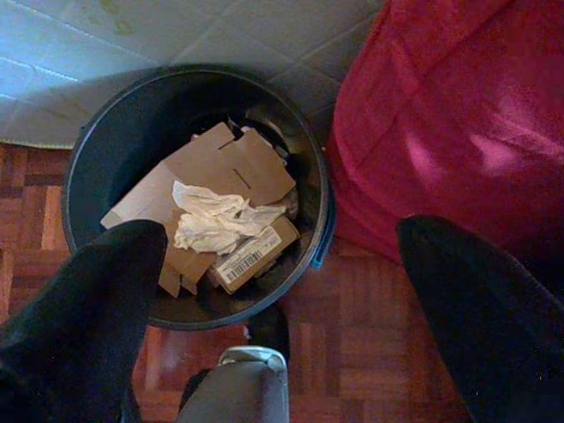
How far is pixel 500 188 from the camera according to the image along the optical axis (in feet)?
0.810

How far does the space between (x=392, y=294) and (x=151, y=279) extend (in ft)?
1.935

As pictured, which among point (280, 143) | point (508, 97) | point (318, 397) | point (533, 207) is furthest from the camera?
point (318, 397)

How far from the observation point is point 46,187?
702 mm

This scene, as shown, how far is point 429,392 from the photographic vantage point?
1.971ft

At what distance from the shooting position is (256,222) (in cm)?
48.6

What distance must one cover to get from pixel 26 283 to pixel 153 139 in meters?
0.434

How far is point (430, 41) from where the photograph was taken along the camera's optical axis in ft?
0.601

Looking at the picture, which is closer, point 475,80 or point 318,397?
point 475,80

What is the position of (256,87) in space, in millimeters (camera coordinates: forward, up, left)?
(392, 136, 28)

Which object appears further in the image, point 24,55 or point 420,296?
point 24,55

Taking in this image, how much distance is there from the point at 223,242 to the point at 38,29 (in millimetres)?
306

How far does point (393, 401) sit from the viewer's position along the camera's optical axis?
0.602 metres

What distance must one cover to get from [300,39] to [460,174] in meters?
0.207

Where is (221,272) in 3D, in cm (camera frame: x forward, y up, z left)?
(45.4, -7.9, 7.6)

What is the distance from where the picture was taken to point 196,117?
0.490 meters

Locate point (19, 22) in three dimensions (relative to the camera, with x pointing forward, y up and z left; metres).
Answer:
(0.332, 0.177, 0.245)

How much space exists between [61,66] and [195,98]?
0.504ft

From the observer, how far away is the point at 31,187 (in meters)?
0.704

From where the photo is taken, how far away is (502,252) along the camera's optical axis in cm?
7.4

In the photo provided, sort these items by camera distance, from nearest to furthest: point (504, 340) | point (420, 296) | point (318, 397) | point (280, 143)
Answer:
point (504, 340)
point (420, 296)
point (280, 143)
point (318, 397)

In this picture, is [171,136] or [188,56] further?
[171,136]

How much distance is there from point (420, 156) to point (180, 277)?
0.345m
